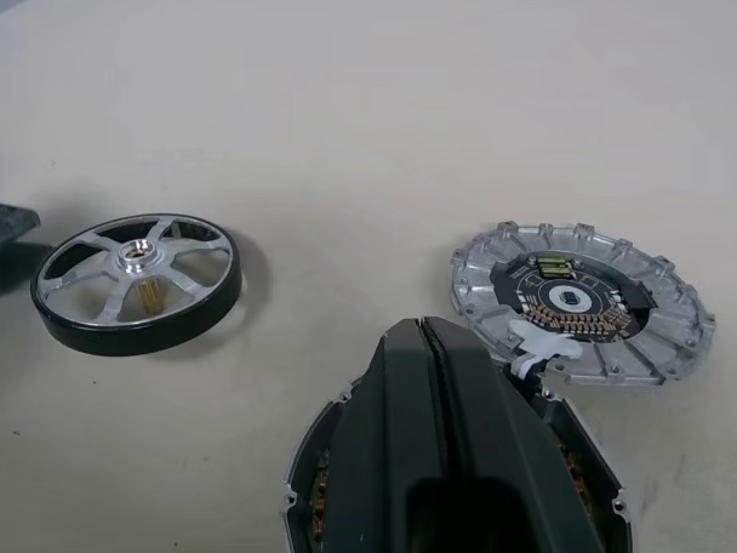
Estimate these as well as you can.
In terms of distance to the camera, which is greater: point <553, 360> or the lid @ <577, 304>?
lid @ <577, 304>
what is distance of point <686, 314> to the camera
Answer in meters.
0.164
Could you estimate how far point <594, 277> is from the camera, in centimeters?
18.6
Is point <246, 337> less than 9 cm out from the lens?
No.
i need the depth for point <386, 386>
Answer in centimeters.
6.8
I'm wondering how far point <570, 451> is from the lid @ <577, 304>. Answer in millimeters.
59
